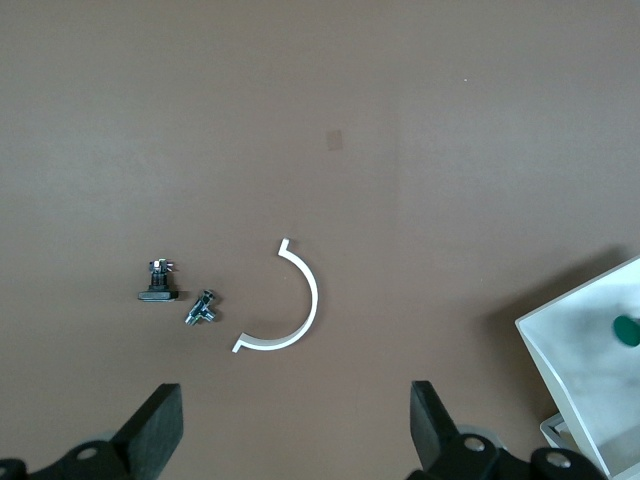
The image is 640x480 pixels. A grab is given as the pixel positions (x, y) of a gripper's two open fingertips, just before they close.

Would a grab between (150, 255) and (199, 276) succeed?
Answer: No

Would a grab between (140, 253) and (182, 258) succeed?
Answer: No

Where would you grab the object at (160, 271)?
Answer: [[141, 279], [180, 282]]

